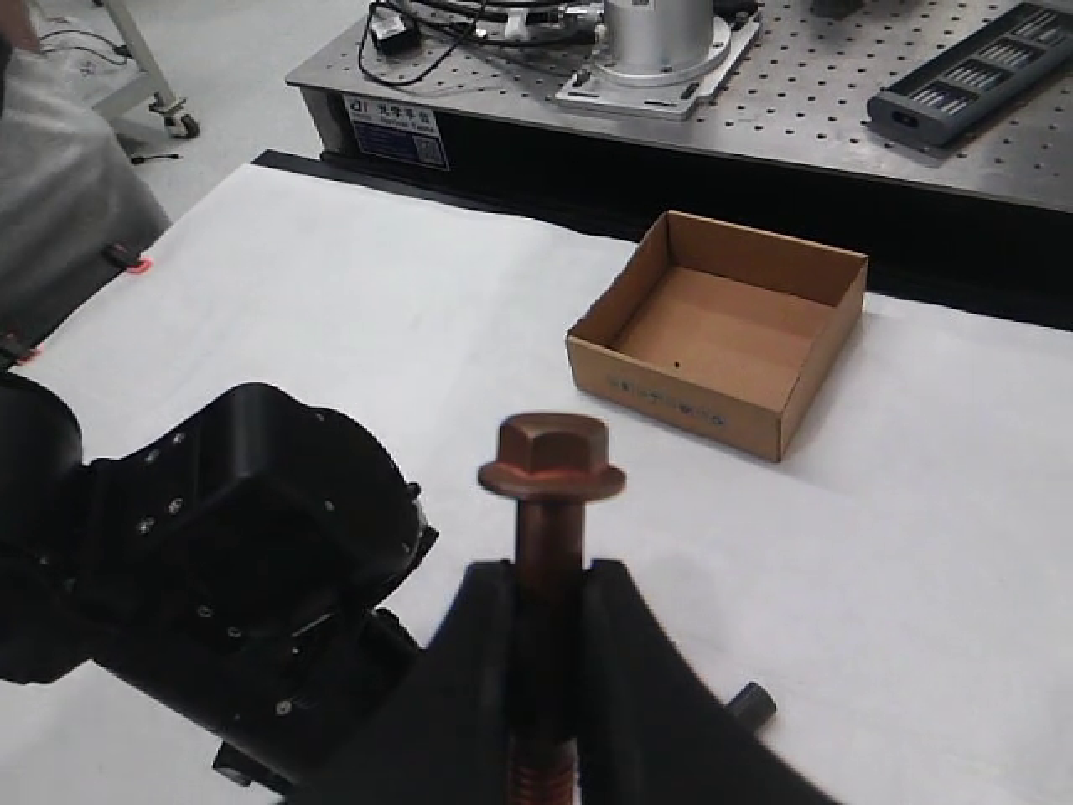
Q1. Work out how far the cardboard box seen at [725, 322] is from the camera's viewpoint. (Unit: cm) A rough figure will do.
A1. About 59 cm.

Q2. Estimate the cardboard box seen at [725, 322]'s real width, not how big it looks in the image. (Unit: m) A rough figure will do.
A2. I'd put it at 0.15 m.

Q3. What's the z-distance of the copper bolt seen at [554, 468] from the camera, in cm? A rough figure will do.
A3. Maybe 10 cm.

